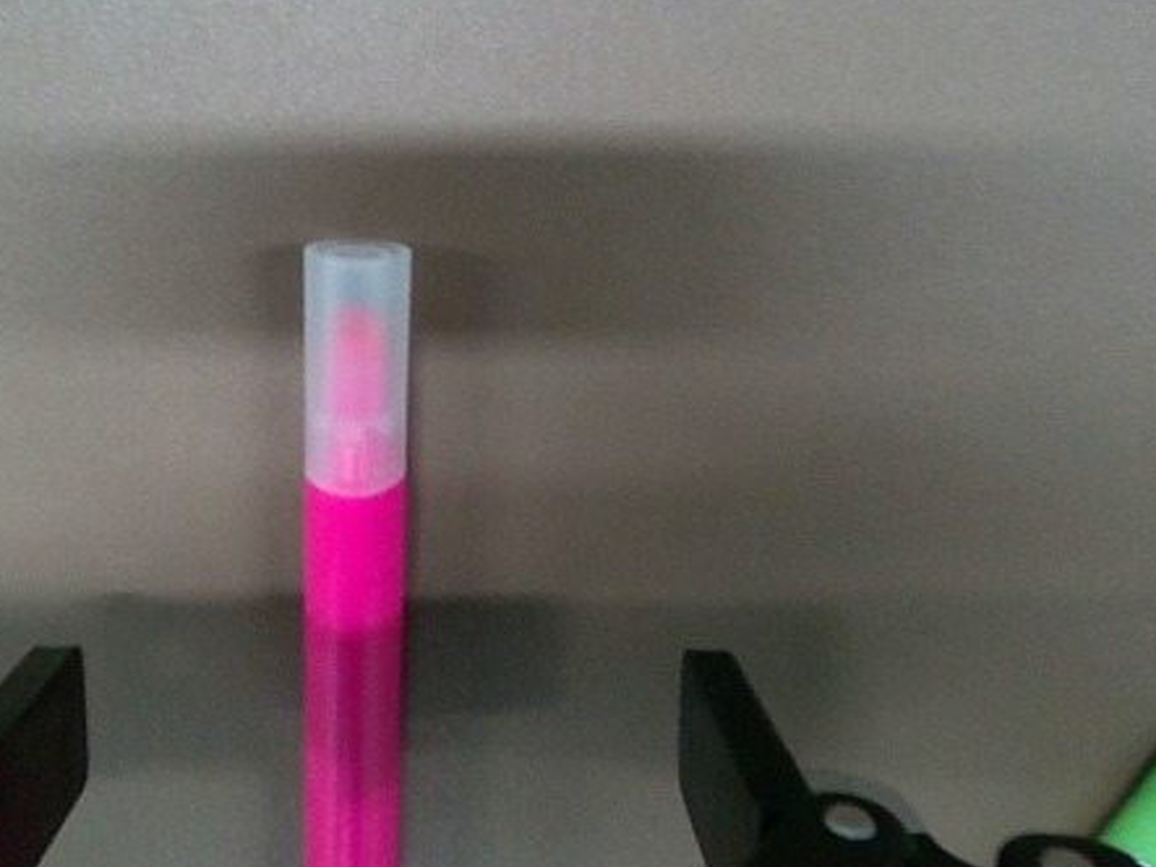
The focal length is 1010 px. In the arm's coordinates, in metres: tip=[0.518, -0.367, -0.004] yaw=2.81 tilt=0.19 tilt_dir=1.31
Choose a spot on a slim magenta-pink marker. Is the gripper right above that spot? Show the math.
Slim magenta-pink marker: pixel (356, 544)
Going straight down, the gripper lands at: (385, 673)
Offset right in the picture ≈ -0.003 m
Offset up in the picture ≈ 0.027 m
Picture right, in the arm's axes = (cos(yaw), sin(yaw)) = (cos(2.81), sin(2.81)) = (-0.946, 0.326)
Picture up, in the arm's axes = (-sin(yaw), cos(yaw)) = (-0.326, -0.946)
Move = offset right × picture right + offset up × picture up = -0.003 × (-0.946, 0.326) + 0.027 × (-0.326, -0.946) = (-0.006, -0.027) m
Goal = tip + move = (0.518, -0.367) + (-0.006, -0.027) = (0.512, -0.394) m
Distance to move = √((-0.006)² + (-0.027)²) = 0.028 m
Lined up (within 0.02 m)? 0.028 ≥ 0.02, so no
